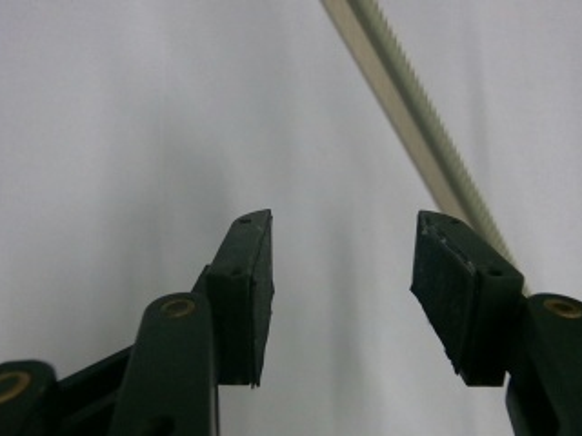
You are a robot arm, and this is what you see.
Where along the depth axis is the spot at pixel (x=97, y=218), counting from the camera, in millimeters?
122 millimeters.
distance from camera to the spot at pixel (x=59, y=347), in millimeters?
114 millimeters.
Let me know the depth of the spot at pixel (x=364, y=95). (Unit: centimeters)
17.9 centimeters.
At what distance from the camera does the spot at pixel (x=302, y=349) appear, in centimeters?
15.2 centimeters.
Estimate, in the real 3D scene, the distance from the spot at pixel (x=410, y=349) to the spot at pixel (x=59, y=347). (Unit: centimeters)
13.8 centimeters.
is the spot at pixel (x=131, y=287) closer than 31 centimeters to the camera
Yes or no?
Yes.
